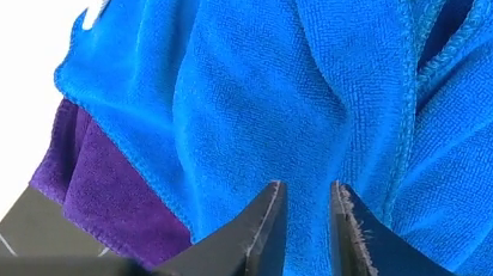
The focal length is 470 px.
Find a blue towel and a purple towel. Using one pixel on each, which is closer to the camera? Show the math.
Blue towel: at (457, 77), depth ≈ 15.8 cm
Purple towel: at (85, 172), depth ≈ 23.8 cm
Comparison: 15.8 < 23.8
Closer to the camera: blue towel
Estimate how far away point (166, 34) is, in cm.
21.3
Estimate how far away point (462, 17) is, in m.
0.162
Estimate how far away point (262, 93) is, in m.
0.191
